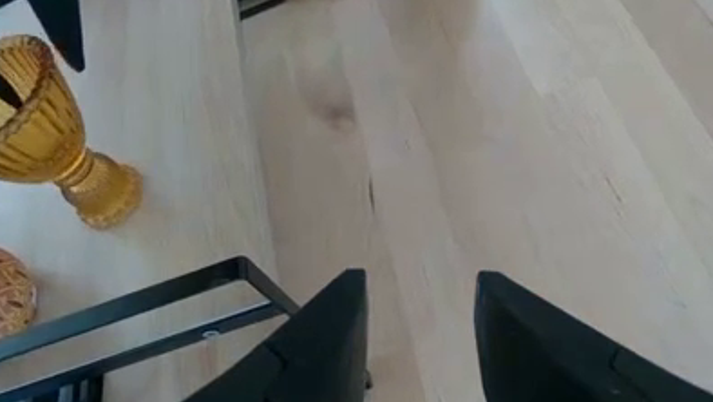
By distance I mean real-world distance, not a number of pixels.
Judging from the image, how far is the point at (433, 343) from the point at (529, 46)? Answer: roughly 25.9cm
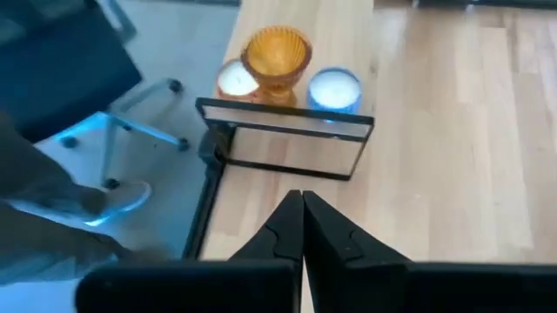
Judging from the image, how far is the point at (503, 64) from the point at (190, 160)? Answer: roughly 123.9cm
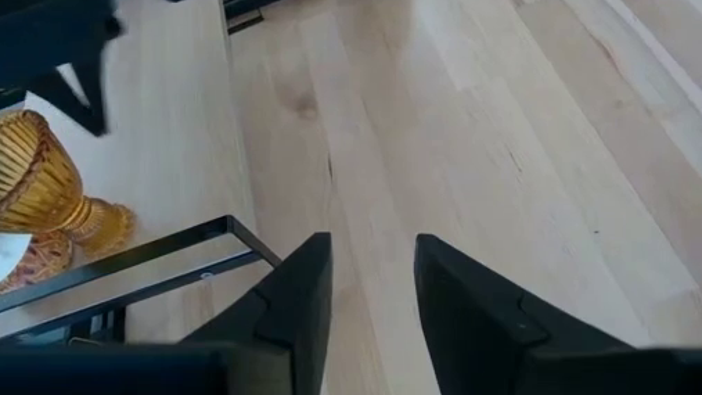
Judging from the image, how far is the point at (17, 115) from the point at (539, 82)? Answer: roughly 42.3cm
